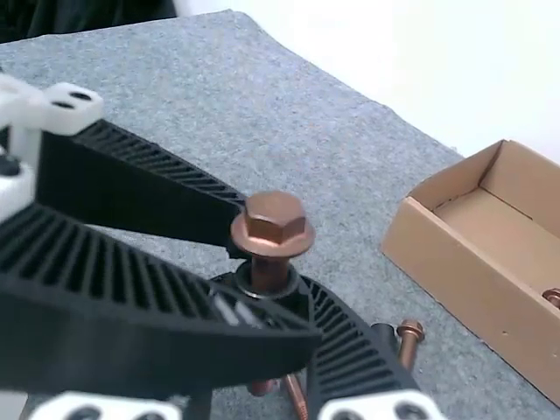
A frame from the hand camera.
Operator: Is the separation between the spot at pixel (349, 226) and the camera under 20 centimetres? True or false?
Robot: False.
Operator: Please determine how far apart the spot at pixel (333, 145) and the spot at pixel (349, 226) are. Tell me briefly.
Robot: 13.0 centimetres or so.
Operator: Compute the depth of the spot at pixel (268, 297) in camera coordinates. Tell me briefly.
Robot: Approximately 10.0 centimetres.
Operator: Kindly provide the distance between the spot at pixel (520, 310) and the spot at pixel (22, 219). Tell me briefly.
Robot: Around 30.3 centimetres, point to point.
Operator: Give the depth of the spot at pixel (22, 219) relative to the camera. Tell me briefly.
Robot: Around 6.9 centimetres.
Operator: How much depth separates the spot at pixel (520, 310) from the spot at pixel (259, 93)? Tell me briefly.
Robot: Just about 25.8 centimetres.
